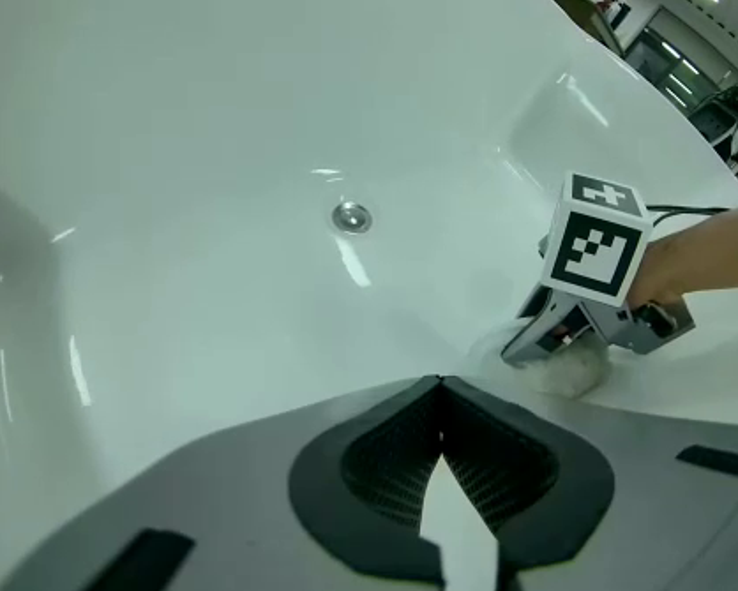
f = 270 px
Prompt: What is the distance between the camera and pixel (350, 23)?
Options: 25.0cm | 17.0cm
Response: 25.0cm

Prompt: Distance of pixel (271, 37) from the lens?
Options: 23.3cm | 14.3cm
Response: 23.3cm

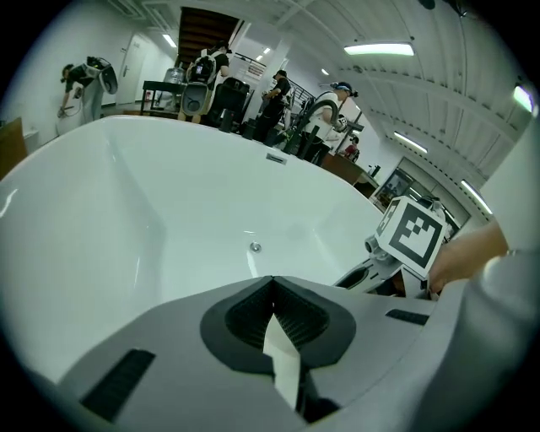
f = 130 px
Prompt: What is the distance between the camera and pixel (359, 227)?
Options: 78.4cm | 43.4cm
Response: 78.4cm

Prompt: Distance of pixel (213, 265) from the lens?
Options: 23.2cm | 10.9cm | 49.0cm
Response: 49.0cm

